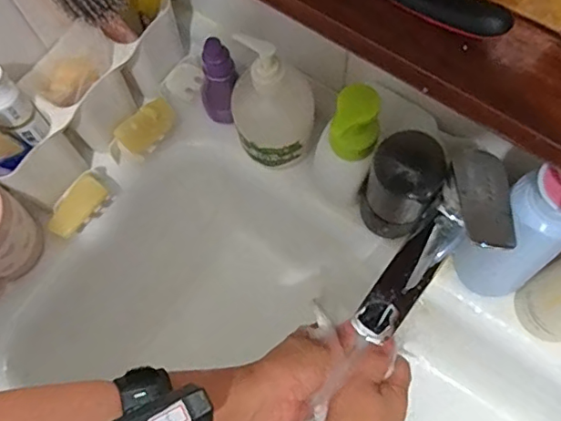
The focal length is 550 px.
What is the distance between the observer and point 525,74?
26.8cm

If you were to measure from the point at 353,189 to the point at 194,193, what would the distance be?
0.204 meters

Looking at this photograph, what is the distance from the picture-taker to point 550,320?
1.594 feet

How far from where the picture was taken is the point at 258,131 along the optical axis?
0.542 metres

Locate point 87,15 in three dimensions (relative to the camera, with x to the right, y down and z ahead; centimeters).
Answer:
(-17.6, -17.8, 50.2)

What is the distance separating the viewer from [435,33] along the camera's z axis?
28.1 cm

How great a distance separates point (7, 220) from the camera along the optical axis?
504mm

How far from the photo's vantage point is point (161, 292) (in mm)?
661

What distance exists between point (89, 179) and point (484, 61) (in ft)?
1.384

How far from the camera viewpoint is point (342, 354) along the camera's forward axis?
47.6cm

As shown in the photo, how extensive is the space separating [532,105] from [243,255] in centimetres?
46.4

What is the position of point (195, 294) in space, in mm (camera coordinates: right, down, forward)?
(-105, 104, 676)

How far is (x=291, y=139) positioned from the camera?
1.801 feet

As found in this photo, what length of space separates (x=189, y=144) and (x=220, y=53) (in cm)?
12.2

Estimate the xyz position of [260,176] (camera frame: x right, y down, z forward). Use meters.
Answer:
(-0.024, -0.041, 0.654)

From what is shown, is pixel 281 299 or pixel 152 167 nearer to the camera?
pixel 152 167

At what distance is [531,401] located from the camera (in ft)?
1.946

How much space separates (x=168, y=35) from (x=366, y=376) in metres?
0.401

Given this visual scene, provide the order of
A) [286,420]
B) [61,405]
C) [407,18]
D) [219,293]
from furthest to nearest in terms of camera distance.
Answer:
[219,293]
[286,420]
[61,405]
[407,18]

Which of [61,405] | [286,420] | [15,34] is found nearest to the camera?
[61,405]

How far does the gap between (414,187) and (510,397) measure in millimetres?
313

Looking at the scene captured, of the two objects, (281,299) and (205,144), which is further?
(281,299)
